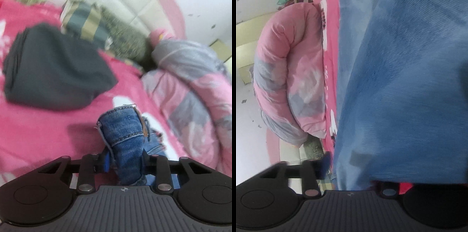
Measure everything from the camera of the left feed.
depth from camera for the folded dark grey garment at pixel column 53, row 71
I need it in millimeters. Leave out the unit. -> 160
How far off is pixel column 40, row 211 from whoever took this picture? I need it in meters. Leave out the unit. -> 0.040
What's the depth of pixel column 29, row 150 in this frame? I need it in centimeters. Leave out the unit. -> 10.9
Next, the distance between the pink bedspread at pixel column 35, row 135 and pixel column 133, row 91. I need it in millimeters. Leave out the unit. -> 343
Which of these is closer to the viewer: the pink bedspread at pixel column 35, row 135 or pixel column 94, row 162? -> pixel column 94, row 162
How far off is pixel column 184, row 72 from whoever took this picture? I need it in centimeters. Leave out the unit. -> 47.2
